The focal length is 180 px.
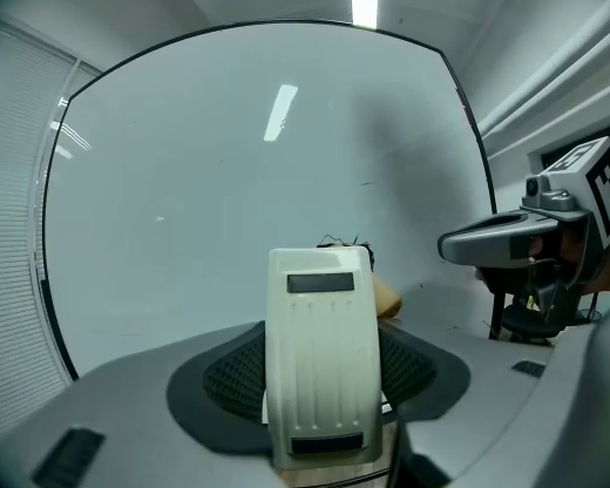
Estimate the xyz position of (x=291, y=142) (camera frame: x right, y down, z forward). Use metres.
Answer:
(-0.023, -0.164, 0.263)

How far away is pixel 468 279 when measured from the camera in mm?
283

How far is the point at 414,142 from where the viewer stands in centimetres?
27.3

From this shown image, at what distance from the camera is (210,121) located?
0.836ft

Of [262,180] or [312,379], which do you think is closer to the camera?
[312,379]

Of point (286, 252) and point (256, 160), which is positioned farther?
point (256, 160)

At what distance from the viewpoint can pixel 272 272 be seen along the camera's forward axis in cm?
8.3

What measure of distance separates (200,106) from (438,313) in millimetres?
600

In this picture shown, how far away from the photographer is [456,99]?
0.277 meters

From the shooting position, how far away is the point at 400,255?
0.903ft

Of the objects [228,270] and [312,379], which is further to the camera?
[228,270]

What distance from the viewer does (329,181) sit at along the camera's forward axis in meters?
0.267

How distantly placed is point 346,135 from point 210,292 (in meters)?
0.342

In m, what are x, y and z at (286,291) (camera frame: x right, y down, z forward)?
(-0.008, 0.022, 0.080)

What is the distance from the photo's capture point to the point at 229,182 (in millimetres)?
260

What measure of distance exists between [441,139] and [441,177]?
0.092m

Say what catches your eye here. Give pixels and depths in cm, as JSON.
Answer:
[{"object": "cream plastic eraser", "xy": [324, 374], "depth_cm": 6.3}]

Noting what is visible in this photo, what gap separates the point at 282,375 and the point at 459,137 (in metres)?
0.505
